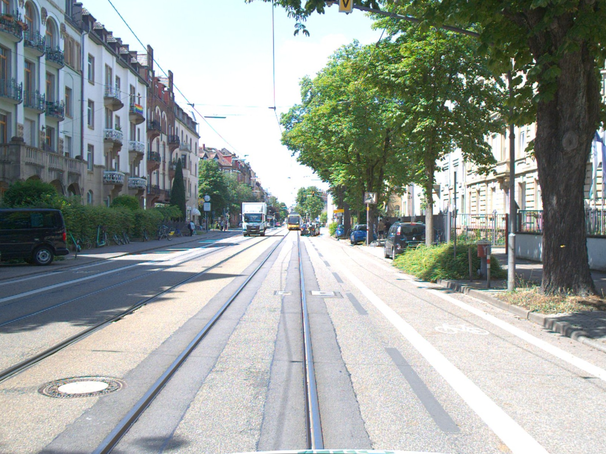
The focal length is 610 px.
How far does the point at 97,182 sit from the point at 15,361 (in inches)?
1884

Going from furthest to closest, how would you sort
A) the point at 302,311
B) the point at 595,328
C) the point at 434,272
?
the point at 434,272, the point at 302,311, the point at 595,328

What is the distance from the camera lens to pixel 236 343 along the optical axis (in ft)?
26.1

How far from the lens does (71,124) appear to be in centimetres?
4610

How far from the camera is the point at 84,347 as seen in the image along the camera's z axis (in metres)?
7.54

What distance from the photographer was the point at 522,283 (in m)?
15.5

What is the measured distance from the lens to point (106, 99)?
5274 cm

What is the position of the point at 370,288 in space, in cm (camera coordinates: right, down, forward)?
(166, 144, 1492)

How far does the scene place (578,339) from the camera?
879 cm

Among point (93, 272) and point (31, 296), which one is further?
point (93, 272)

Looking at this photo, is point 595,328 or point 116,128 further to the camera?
point 116,128

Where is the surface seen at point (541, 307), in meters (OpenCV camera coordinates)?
(4.18, 1.35, 10.68)

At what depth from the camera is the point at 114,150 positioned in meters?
55.3

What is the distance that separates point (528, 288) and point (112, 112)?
48.3 m

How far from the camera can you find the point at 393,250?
27019mm

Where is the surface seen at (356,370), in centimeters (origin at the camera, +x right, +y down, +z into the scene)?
(57, 146, 652)

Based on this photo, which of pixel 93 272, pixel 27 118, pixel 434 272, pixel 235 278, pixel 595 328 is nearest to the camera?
pixel 595 328

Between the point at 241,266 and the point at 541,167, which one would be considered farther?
the point at 241,266

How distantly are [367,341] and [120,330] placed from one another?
11.5 ft

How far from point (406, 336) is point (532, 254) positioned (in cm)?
1638

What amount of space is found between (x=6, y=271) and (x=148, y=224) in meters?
25.5

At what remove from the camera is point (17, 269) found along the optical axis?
68.0ft

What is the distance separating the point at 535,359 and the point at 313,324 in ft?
11.2
